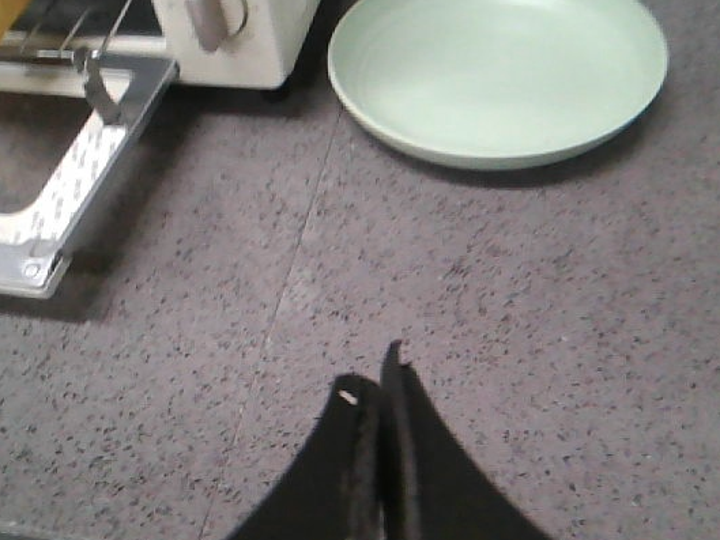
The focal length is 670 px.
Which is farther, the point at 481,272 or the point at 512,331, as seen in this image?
the point at 481,272

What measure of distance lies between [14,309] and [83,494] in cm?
11.2

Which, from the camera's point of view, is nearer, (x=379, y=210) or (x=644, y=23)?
(x=379, y=210)

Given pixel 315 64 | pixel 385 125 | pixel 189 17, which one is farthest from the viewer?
pixel 315 64

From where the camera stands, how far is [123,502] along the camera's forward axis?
0.888ft

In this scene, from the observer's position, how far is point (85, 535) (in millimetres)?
264

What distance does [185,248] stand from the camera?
1.159ft

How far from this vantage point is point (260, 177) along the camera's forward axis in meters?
0.383

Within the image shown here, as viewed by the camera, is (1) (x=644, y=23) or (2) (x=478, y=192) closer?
(2) (x=478, y=192)

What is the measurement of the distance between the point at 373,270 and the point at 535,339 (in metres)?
0.085

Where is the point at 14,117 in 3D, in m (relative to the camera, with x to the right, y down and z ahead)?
(-0.223, -0.098, 0.433)

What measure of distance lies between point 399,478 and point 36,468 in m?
0.249

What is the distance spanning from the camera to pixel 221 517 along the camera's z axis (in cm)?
26.4

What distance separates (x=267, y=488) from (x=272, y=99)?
0.248 meters

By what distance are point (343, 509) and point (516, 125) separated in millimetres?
344

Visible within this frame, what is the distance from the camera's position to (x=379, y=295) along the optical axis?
0.324 m

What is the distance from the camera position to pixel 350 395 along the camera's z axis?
0.104 m

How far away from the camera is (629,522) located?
25.0cm

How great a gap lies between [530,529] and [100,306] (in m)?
0.301

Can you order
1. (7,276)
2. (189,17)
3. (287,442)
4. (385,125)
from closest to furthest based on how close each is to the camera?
(287,442) → (7,276) → (189,17) → (385,125)

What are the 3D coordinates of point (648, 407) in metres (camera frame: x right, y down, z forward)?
(0.118, 0.056, 0.278)

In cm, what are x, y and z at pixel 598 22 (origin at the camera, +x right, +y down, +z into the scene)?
(15.3, -15.9, 42.5)

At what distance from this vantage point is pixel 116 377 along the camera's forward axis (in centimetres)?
30.7
